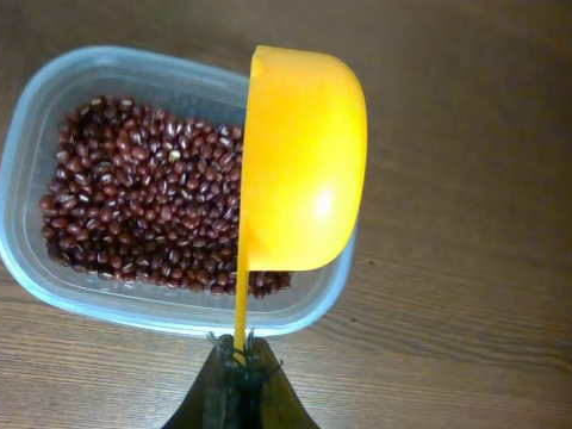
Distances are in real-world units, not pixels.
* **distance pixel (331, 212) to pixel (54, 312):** 18.9cm
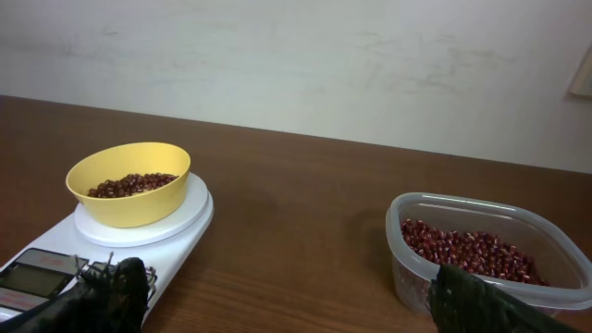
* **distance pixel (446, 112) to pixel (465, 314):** 55.4cm
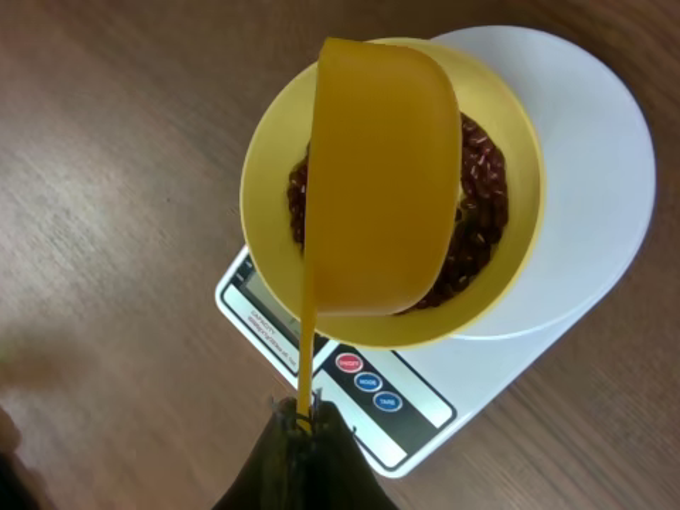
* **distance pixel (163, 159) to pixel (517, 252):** 23.6cm
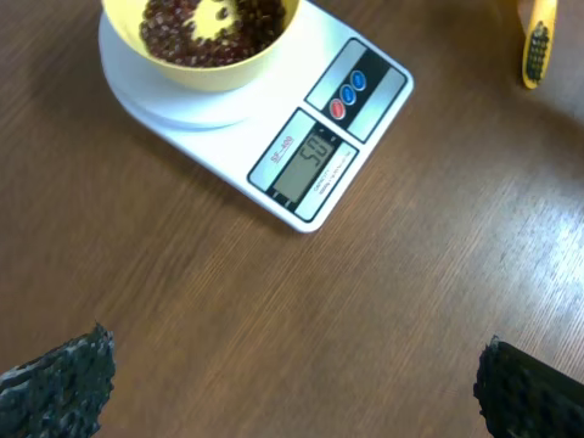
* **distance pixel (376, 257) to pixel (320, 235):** 4.5cm
